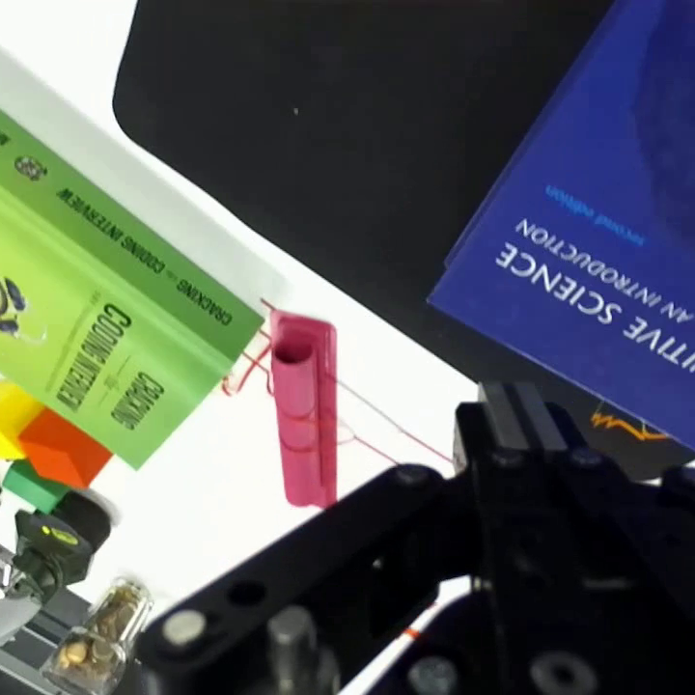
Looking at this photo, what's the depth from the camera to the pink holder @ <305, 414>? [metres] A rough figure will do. approximately 0.42m
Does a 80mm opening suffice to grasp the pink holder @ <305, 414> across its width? yes
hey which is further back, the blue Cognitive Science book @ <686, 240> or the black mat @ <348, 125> the black mat
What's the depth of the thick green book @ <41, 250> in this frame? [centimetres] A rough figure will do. approximately 37cm
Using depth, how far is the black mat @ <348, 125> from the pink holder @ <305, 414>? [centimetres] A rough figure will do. approximately 19cm
